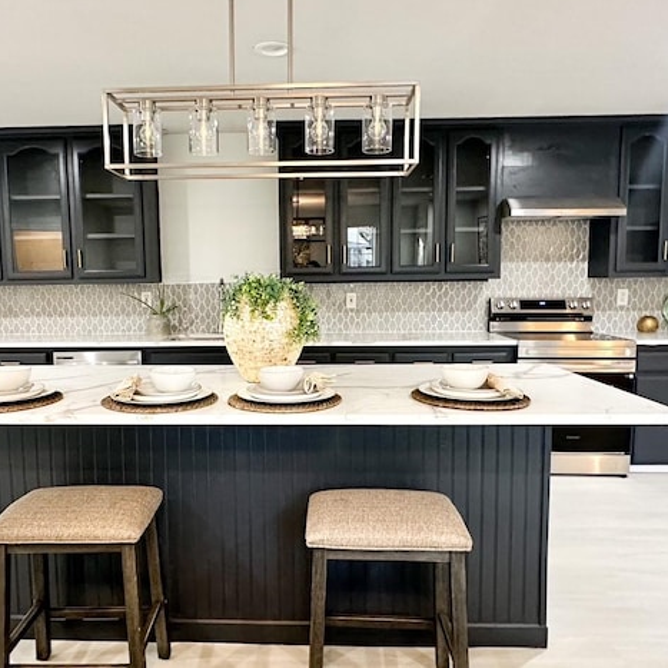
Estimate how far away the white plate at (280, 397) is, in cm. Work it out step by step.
Edge pixels: (236, 392), (336, 395)
Physical size ≈ 30.6 cm
Size in the image = √((336 - 236)² + (395 - 392)²) = 100 px
Focal length ≈ 580 px
Depth = focal length × physical size / size in the image = 580 × 30.6 / 100 = 177.5 cm
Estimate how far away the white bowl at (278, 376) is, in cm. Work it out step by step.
Edge pixels: (258, 380), (303, 378)
Physical size ≈ 14.4 cm
Size in the image = √((303 - 258)² + (380 - 378)²) = 45 px
Depth = focal length × physical size / size in the image = 580 × 14.4 / 45 = 185.6 cm
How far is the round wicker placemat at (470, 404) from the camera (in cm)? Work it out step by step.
Edge pixels: (411, 398), (528, 405)
Physical size ≈ 34.6 cm
Size in the image = √((528 - 411)² + (405 - 398)²) = 117 px
Depth = focal length × physical size / size in the image = 580 × 34.6 / 117 = 171.5 cm
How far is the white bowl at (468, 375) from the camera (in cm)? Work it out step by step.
Edge pixels: (441, 374), (489, 374)
Physical size ≈ 15.2 cm
Size in the image = 489 - 441 = 48 px
Depth = focal length × physical size / size in the image = 580 × 15.2 / 48 = 183.7 cm
